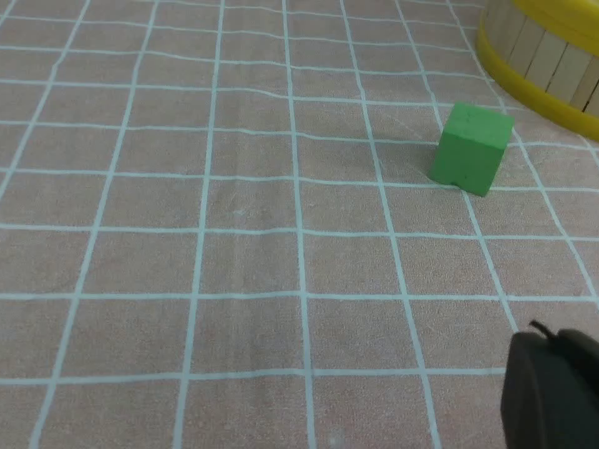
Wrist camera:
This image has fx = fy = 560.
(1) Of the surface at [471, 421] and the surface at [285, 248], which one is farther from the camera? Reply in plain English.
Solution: I think the surface at [285, 248].
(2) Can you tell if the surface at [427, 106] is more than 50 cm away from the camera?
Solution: nope
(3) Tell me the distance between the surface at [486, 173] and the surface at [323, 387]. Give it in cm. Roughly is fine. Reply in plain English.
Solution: Around 15 cm, point to point.
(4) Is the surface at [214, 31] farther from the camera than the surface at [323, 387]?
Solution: yep
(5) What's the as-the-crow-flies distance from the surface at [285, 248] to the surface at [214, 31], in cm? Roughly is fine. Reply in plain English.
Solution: 21 cm or so.
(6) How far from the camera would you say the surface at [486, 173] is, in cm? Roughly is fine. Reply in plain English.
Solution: The camera is 30 cm from the surface at [486, 173].
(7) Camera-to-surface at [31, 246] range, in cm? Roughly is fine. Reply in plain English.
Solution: 25 cm or so.
